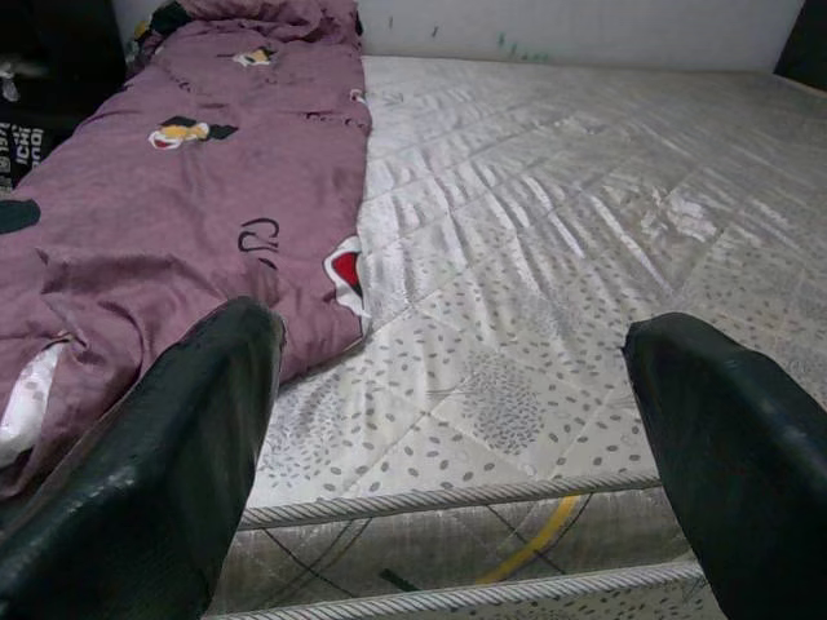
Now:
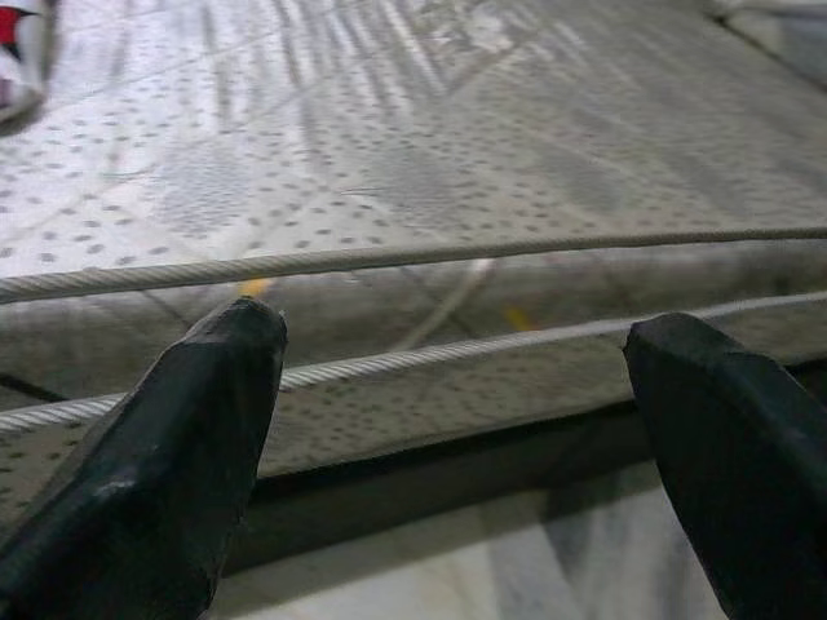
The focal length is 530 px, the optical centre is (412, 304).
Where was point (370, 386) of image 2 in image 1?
[648, 591]
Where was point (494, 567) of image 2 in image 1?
out of view
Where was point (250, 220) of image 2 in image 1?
[549, 435]
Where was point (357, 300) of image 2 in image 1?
[650, 516]
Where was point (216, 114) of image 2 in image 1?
[492, 326]
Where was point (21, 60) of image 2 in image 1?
[361, 295]
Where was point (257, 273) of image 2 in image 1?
[572, 492]
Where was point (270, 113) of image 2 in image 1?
[532, 322]
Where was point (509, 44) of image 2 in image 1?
[715, 230]
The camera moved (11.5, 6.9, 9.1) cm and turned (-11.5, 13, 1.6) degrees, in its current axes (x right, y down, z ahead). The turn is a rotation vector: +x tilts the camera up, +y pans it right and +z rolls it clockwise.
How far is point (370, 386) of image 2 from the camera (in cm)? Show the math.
Match in image 1: (648, 591)
Lens distortion: small
With the camera's turn undone = (648, 591) rotated by (11.5, -13, -1.6) degrees = (508, 447)
Disparity in x = 508 - 370 = 138 px
Pixels from centre = 508 - 412 = 96 px
Depth = (focal length × move right - pixels from centre × move ahead) / disparity = (530 × 11.5 - 96 × 9.1) / 138 = (6095 - 873.6) / 138 = 5221.4 / 138 = 37.8 cm
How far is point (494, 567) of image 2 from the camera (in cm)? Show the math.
Match in image 1: out of view, so can't triangulate
Depth ≈ 65.0 cm
